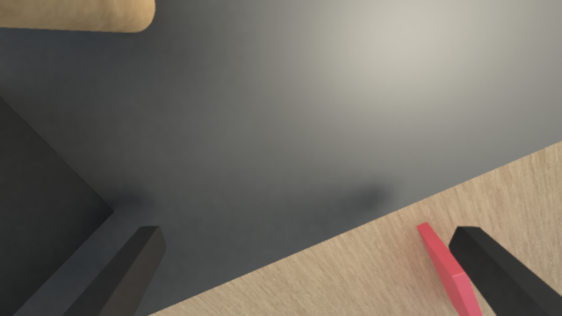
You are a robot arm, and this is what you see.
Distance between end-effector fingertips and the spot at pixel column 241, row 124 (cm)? Something like 5.3 centimetres.
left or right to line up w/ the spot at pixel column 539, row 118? I'd say right.
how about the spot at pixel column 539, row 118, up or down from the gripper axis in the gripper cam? The answer is up.
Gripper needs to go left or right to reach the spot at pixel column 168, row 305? Left, I think.
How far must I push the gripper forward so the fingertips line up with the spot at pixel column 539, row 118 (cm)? 3.4 centimetres more.
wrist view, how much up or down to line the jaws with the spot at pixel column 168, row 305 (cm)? Approximately 9.8 centimetres down.
